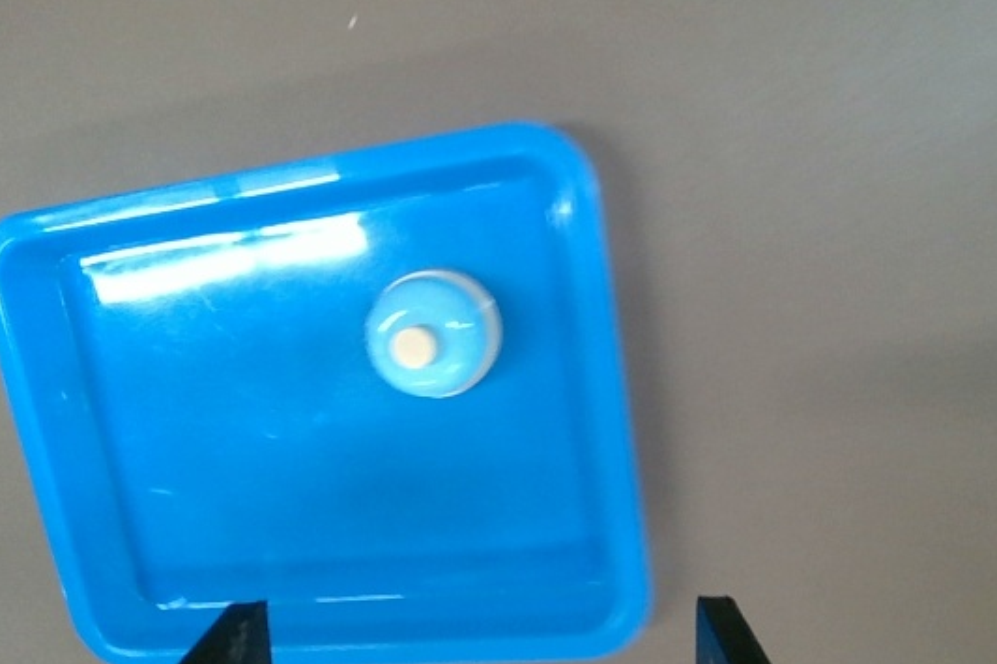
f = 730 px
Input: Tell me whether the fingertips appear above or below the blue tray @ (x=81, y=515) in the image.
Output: below
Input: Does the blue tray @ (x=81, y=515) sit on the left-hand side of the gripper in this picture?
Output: yes
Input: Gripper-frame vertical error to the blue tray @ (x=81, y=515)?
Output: down by 6.3 centimeters
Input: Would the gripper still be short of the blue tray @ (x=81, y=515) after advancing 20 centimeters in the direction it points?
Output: yes
